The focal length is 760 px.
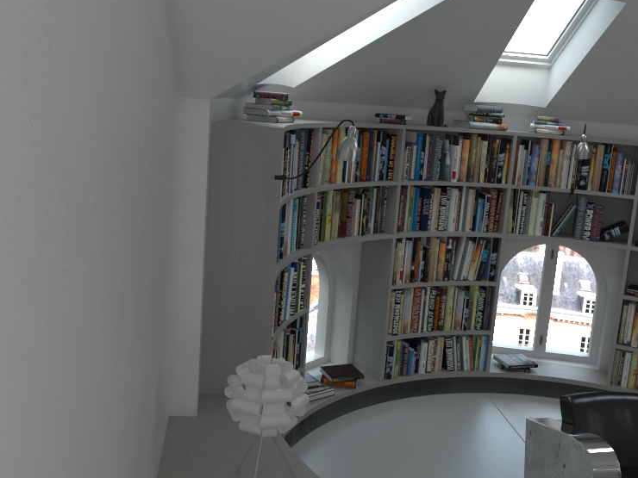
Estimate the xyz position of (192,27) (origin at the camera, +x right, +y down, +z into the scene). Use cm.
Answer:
(-44, -74, 271)

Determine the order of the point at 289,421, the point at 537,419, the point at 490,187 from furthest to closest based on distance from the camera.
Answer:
the point at 490,187
the point at 537,419
the point at 289,421

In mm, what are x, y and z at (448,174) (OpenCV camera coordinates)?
(950, -473, 5560)

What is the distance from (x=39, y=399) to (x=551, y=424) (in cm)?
352

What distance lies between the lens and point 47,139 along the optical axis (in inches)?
39.7

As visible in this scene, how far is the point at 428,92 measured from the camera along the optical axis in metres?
5.51

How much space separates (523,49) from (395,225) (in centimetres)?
1403

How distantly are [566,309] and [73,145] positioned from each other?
3253 centimetres

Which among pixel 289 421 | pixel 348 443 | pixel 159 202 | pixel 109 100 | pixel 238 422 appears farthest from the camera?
pixel 348 443

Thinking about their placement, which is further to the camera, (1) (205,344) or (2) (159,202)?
(1) (205,344)

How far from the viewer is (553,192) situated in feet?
19.7

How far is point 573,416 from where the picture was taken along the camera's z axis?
13.3ft

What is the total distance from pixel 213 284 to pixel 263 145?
28.6 inches

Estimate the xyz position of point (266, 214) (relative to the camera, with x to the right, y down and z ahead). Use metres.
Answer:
(-0.25, -0.12, 3.74)

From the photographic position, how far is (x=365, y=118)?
18.0 ft

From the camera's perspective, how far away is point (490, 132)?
5.56m

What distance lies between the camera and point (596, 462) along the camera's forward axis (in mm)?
3581

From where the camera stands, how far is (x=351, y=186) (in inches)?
197

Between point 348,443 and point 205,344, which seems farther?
point 348,443

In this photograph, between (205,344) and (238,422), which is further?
(205,344)

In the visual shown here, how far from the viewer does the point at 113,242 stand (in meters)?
1.62

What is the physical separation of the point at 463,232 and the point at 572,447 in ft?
7.42

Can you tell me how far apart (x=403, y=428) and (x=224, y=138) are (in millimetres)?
2610
